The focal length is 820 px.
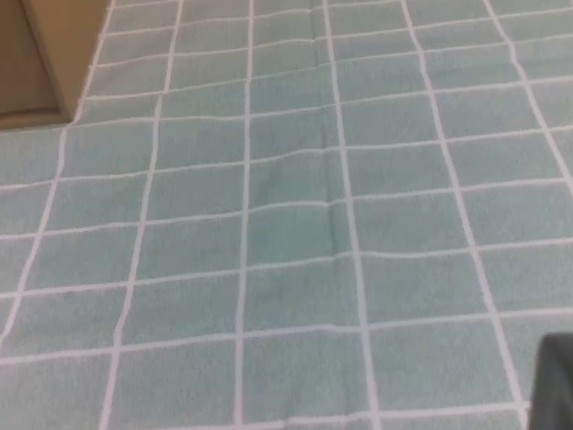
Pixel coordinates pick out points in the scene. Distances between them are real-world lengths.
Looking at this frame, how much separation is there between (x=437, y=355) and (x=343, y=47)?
24.7 cm

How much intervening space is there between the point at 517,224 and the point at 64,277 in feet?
0.671

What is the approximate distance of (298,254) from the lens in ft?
1.208

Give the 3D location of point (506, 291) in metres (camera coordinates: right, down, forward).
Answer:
(0.090, 0.031, 0.340)

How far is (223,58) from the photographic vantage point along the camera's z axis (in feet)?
1.679

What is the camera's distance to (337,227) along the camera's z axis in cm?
38.0

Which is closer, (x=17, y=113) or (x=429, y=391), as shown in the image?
(x=429, y=391)

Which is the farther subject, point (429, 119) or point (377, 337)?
point (429, 119)

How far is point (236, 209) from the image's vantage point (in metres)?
0.396

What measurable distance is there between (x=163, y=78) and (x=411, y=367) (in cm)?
26.3

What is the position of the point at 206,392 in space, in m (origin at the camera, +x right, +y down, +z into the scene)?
(-0.031, 0.068, 0.314)

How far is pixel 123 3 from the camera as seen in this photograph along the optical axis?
591 mm

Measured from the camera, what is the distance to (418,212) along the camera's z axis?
15.07 inches

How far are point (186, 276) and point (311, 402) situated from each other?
9.0 centimetres

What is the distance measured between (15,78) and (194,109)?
0.098 meters

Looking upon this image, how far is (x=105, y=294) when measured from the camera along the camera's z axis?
360mm

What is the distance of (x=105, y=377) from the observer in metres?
0.324

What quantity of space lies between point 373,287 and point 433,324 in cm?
3.1

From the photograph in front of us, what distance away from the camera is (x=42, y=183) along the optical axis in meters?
0.430

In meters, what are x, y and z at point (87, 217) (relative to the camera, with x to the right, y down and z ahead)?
(-0.097, 0.001, 0.403)
